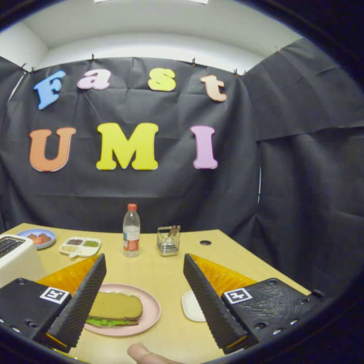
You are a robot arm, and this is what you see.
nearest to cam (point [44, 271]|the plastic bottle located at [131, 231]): point [44, 271]
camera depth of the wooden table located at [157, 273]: 44.8cm
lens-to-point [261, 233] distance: 99.0cm
